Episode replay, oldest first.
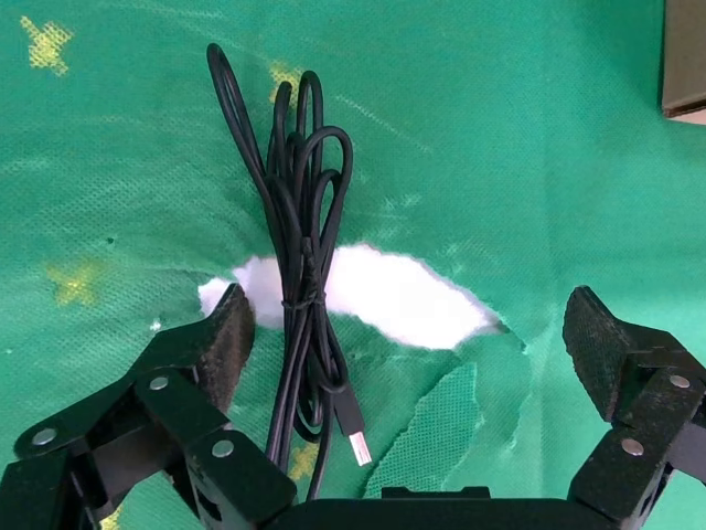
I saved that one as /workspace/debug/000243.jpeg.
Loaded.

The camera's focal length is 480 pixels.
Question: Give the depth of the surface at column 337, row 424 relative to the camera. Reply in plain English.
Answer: Close to 6.7 inches.

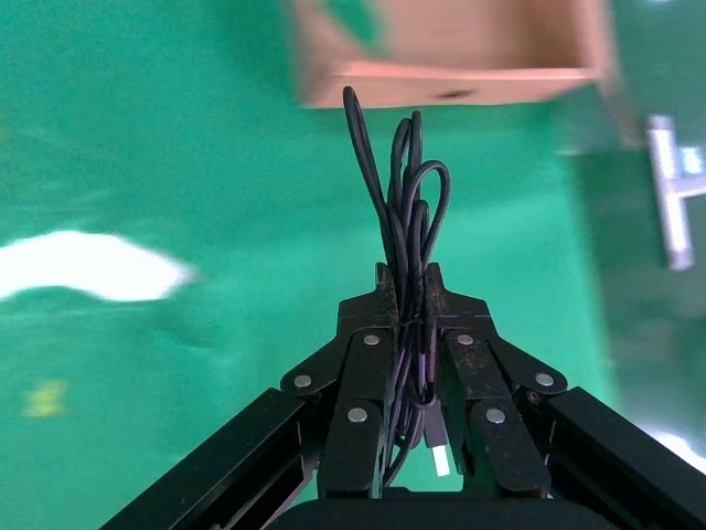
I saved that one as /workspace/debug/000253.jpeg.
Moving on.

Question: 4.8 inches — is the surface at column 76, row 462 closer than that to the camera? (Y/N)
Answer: N

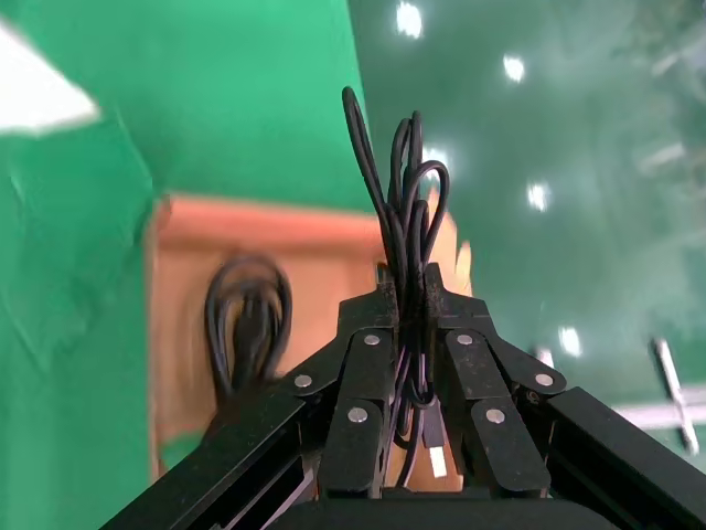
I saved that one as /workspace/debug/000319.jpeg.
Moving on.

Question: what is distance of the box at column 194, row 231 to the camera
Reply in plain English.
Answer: It's roughly 12.3 inches from the lens.

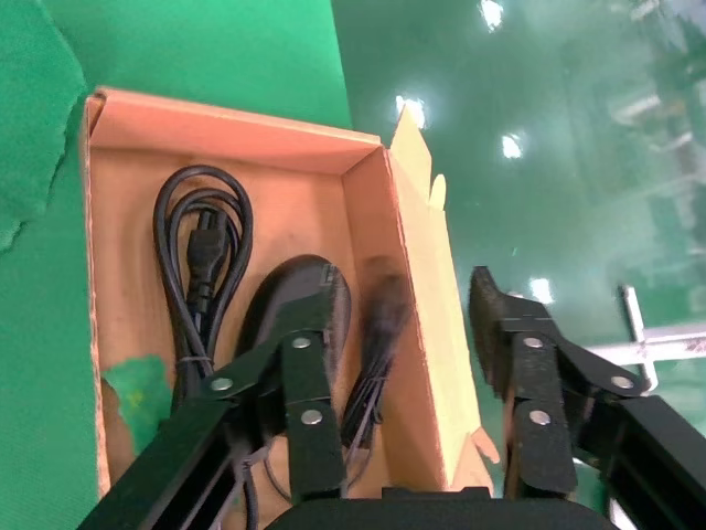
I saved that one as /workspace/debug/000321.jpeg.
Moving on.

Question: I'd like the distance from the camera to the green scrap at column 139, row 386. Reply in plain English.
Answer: About 10.1 inches from the camera.

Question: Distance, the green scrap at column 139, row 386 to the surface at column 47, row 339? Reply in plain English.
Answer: Approximately 1.9 inches.

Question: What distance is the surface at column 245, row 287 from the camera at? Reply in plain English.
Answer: Roughly 12.1 inches.

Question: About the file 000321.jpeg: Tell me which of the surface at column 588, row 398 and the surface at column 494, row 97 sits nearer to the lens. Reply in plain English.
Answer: The surface at column 588, row 398 is closer to the camera.

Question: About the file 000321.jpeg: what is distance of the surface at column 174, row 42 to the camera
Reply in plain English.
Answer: Approximately 12.7 inches.

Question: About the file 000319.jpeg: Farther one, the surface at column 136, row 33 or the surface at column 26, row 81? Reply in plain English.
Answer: The surface at column 136, row 33 is farther.

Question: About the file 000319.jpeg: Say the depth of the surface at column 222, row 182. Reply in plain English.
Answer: The depth is 13.8 inches.

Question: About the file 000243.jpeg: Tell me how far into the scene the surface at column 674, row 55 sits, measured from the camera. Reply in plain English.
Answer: I'd estimate 7.7 inches.

